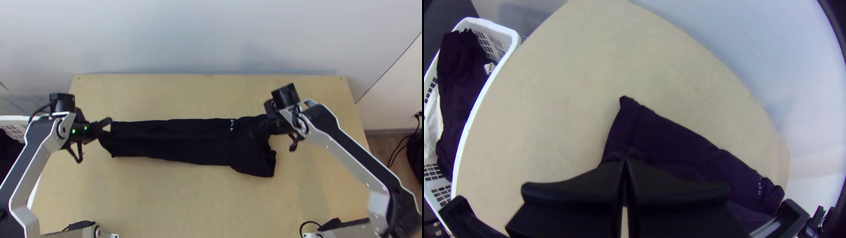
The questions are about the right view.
How far is the white basket seen at (514,42) from where the picture was taken? Report lengths in mm. Just the number.
217
Estimate the distance between the camera and point (715,11). Report lengths in mm. Just the number.
236
How far is point (721,98) from where the picture was taken? Report lengths in mm. Just the number.
303
What depth does the camera see point (671,85) at? Report lengths in mm. Just the number.
271
the depth at point (722,31)? Report lengths in mm. Just the number.
276
Measure point (715,11) to the white basket seen at (514,42), straight line. Report lengths in mm. Just the number.
451
200 millimeters: is point (678,63) farther than that from the camera? Write 1 for yes and 0 for no.
1
